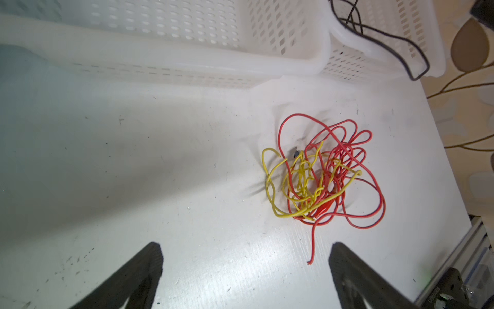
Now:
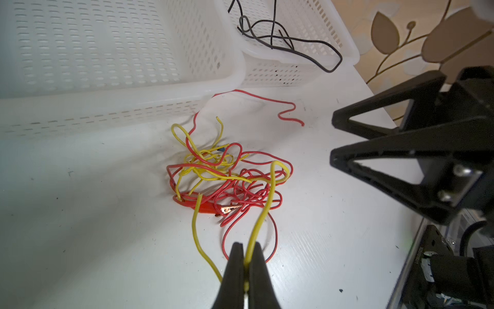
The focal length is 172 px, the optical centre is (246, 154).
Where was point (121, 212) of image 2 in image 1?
[163, 174]
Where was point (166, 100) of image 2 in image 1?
[246, 70]
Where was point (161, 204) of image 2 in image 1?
[202, 174]
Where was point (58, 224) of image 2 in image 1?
[105, 169]
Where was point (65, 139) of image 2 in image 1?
[121, 84]
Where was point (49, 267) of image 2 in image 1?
[93, 208]
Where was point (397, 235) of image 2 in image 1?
[417, 269]
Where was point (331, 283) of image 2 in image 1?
hidden
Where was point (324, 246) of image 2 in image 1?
hidden
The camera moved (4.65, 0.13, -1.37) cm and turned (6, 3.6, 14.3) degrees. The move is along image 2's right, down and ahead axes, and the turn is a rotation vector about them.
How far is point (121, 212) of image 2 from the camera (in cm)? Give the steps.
Same point in image 1: (163, 174)
Lens distortion: small
Corrected for the turn = (163, 174) rotated by (-6, -3.6, -14.3) degrees = (157, 216)
Shift in x = 157 − 121 = 36 px
Pixels from centre = 157 − 246 = -89 px
Depth = (focal length × move right − pixels from centre × move ahead) / shift = (172 × 4.65 − (-89) × (-1.37)) / 36 = (799.8 − 121.93) / 36 = 677.87 / 36 = 18.8 cm
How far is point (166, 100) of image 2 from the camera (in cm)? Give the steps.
Same point in image 1: (246, 70)
Lens distortion: small, but non-square pixels can throw off triangulation
Depth by eye ≈ 14.3 cm
